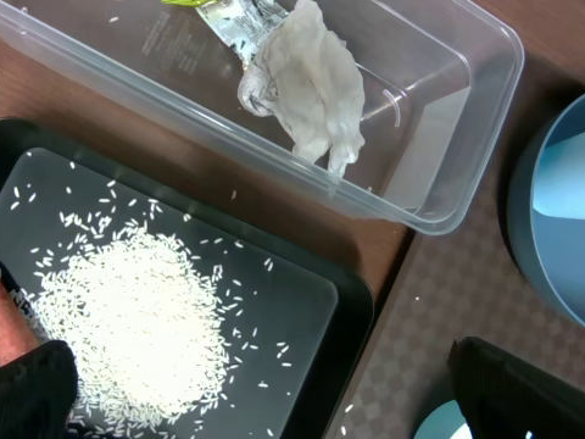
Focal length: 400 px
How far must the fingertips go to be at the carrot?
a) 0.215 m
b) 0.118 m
a) 0.215 m
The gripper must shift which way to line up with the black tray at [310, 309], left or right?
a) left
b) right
b) right
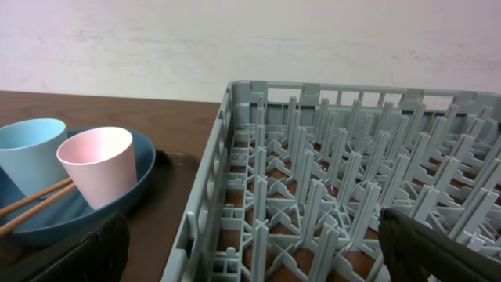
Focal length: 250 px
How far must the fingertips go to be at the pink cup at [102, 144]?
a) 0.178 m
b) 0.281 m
b) 0.281 m
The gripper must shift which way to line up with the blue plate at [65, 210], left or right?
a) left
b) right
a) left
